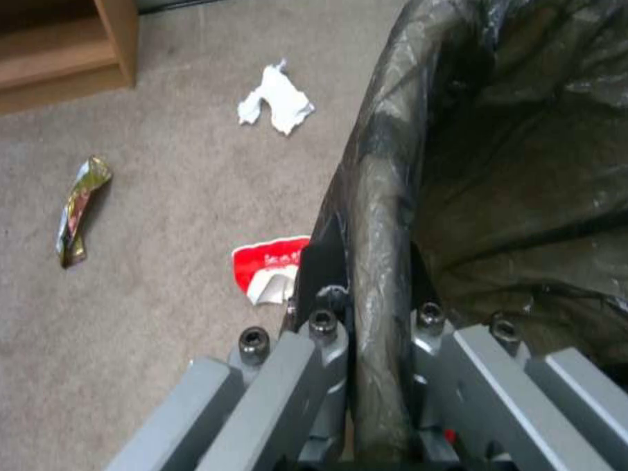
sensor-to-point (263, 315) distance (mm): 527
point (290, 196) distance to camera (mm): 654
point (310, 125) distance from viewpoint (mm): 753
depth reading for point (145, 360) (mm): 501
